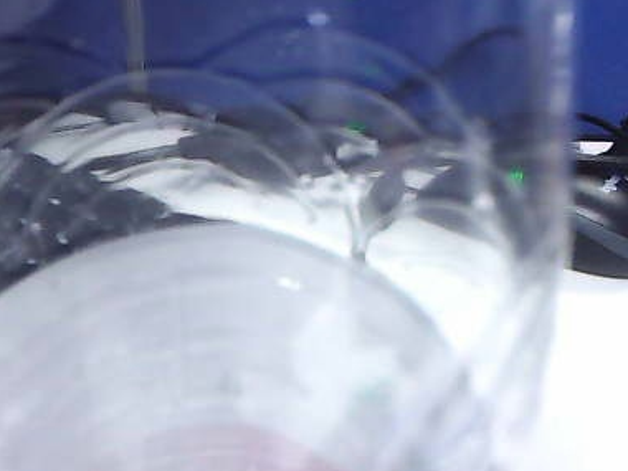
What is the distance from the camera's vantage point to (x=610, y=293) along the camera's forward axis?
1.064 feet

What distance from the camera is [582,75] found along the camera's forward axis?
1.682ft

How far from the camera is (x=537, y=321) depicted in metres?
0.31

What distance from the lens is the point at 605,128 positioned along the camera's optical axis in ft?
1.26

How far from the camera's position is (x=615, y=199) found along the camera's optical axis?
0.32m

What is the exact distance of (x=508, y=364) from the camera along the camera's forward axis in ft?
0.94

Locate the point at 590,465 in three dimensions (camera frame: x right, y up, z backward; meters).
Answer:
(0.085, -0.070, -0.244)

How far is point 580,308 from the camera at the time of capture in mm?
315

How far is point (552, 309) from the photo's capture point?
312mm

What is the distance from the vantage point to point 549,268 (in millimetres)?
331
